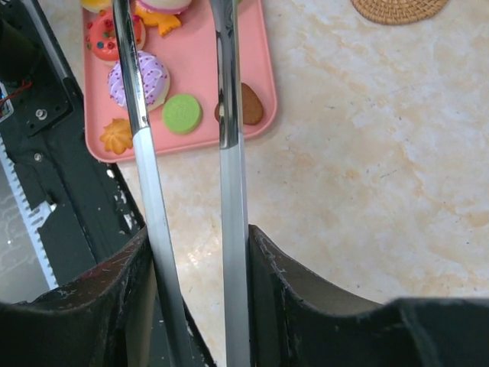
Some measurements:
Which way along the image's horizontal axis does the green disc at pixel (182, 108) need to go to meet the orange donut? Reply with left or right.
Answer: Left.
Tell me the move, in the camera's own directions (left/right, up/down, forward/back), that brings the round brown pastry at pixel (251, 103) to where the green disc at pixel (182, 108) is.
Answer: Left 74 mm, down 1 mm, forward 20 mm.
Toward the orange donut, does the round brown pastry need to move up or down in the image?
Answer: Up.
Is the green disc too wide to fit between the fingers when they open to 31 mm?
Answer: Yes.
